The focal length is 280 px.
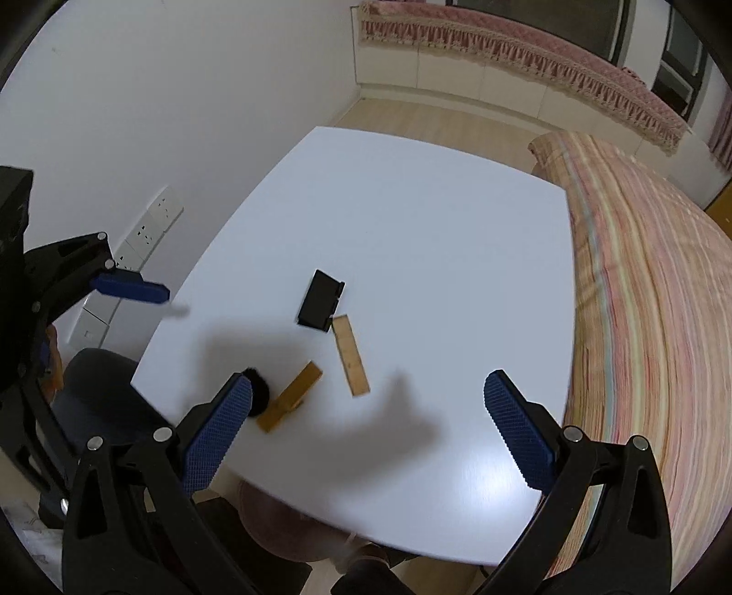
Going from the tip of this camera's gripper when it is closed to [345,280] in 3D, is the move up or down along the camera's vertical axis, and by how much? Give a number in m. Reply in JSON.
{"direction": "up", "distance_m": 0.050}

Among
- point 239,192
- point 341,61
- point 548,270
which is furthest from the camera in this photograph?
point 341,61

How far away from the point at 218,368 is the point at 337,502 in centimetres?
13.2

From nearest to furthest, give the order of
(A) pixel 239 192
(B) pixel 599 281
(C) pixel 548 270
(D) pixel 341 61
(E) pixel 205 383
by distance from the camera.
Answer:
(E) pixel 205 383 < (C) pixel 548 270 < (B) pixel 599 281 < (A) pixel 239 192 < (D) pixel 341 61

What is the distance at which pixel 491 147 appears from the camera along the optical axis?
1106mm

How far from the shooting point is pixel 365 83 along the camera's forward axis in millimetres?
1285

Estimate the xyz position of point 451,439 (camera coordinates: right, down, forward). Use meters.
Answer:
(0.057, 0.094, 0.163)

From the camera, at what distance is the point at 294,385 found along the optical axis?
0.175 metres

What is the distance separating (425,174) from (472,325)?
17.5 centimetres

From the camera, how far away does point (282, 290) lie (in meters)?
0.223

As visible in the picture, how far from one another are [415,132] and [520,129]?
26.17 inches

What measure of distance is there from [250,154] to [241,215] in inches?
25.86

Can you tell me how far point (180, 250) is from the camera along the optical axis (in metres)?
0.611

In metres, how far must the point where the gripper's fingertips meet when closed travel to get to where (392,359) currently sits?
0.066

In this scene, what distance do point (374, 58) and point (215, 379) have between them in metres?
1.635

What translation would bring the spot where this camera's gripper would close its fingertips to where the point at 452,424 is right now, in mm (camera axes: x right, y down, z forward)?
(57, 48, 38)

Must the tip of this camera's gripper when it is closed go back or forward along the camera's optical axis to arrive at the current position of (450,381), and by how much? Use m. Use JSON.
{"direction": "forward", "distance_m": 0.053}

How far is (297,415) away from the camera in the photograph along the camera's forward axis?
17.6cm

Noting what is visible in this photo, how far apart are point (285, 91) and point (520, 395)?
1089mm

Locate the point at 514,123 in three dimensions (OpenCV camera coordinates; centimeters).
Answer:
(84.2, -98.0, 120.3)

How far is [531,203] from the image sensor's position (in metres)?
0.257

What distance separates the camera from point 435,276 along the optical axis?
8.70 inches

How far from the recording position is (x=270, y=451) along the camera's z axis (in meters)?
0.164

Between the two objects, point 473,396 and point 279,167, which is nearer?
point 473,396

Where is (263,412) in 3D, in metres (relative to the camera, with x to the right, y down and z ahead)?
(-0.069, 0.078, 0.171)

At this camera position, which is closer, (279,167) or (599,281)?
(279,167)

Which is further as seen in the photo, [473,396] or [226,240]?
[226,240]
